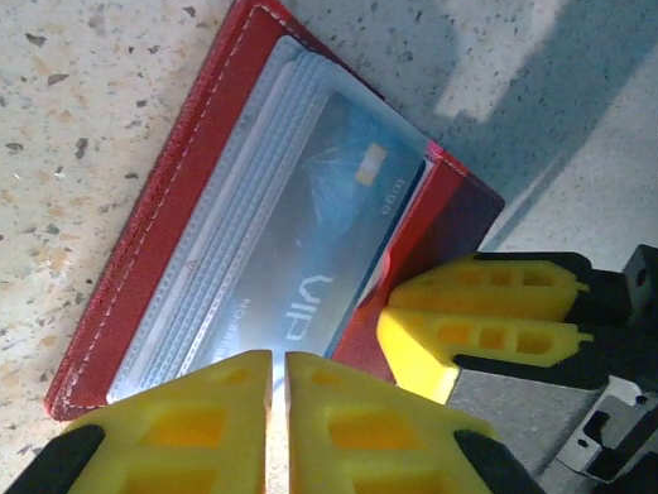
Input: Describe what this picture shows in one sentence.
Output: An open red holder with clear plastic sleeves and a blue card lies on a speckled surface, with yellow gripper fingers at the bottom and another yellow gripper touching it from the right.
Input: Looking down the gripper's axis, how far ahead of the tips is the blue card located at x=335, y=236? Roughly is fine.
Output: 2 in.
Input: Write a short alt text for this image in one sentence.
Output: Yellow robot grippers around an open red card holder on a speckled surface.
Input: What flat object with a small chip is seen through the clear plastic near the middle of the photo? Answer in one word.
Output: Card
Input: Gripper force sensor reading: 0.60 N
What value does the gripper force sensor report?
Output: 0.60 N
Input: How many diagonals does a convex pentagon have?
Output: A convex pentagon has five diagonals.
